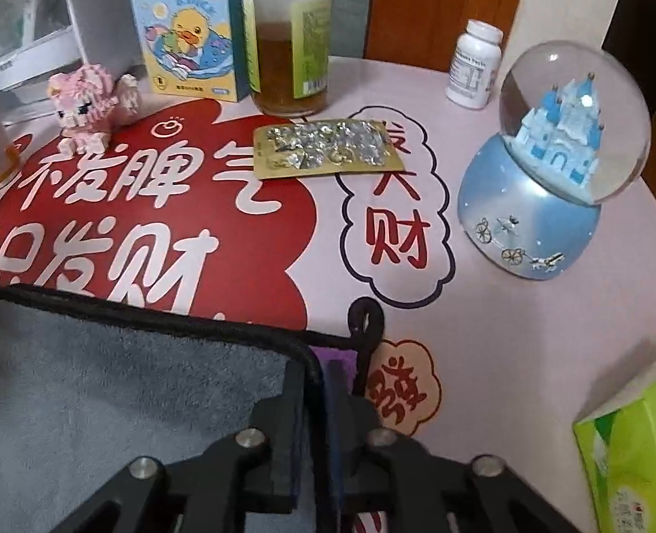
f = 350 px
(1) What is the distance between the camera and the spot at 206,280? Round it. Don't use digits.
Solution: Eight inches.
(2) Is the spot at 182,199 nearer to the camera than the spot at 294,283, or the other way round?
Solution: The spot at 294,283.
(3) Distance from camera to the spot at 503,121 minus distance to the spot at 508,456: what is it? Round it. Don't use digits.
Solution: One inch.
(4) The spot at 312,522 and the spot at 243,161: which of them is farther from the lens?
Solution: The spot at 243,161.
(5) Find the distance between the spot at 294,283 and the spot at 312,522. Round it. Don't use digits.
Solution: Five inches.
